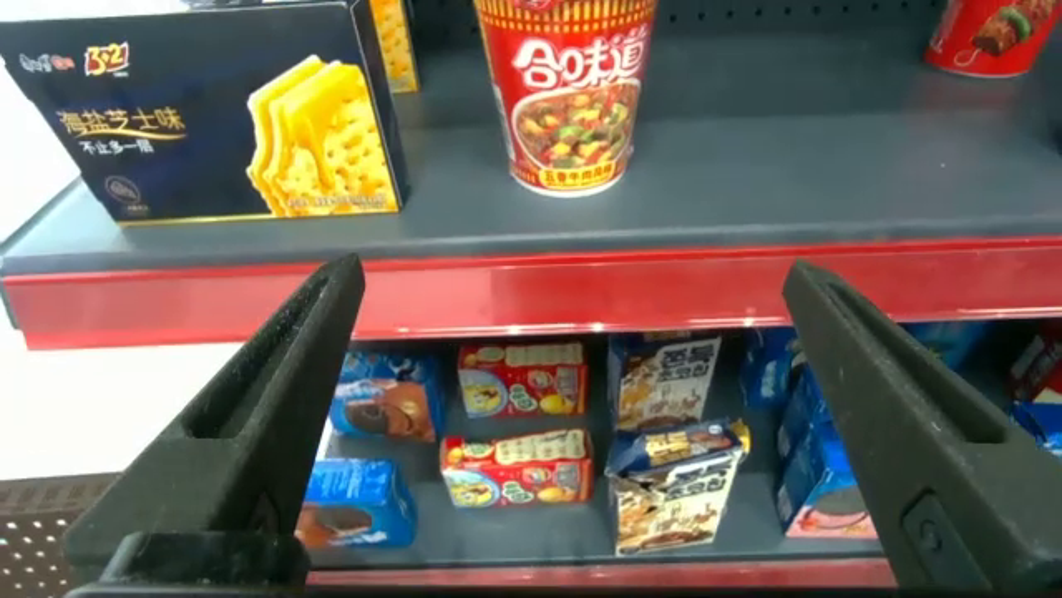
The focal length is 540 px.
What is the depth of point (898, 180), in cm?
29.2
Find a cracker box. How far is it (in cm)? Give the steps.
Position in the image: (224, 108)
Endpoints: (48, 125), (391, 102)
Span in pixels = sqrt((391 - 48)**2 + (125 - 102)**2) = 344 px
Physical span ~ 16.3 cm
Distance from the camera = focal length * physical span / span in pixels = 540 * 16.3 / 344 = 25.6 cm
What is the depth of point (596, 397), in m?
0.67
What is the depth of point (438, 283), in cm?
26.9
